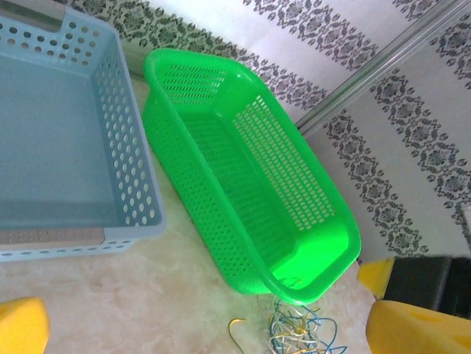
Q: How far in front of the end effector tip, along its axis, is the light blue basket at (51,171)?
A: That'd be 25.7cm.
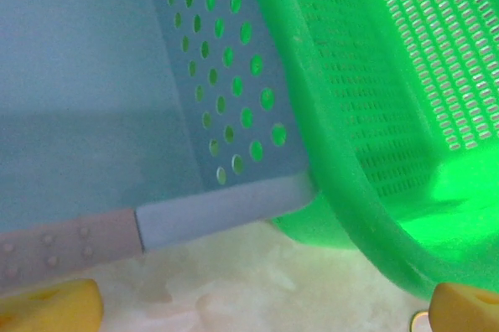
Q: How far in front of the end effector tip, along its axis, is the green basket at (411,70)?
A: That'd be 26.5cm.
